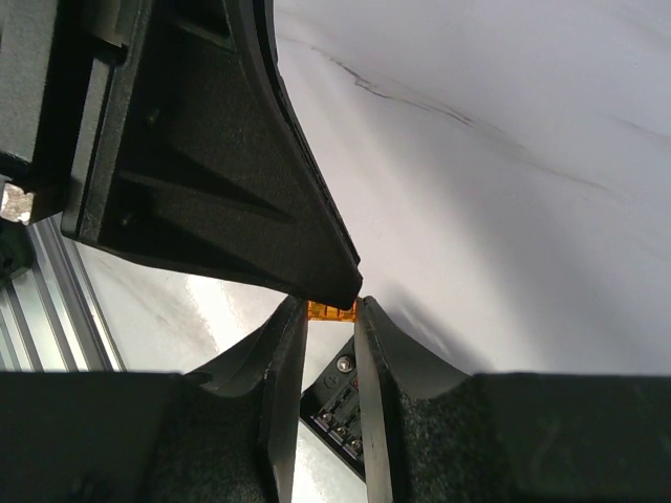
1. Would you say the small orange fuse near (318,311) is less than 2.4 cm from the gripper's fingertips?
Yes.
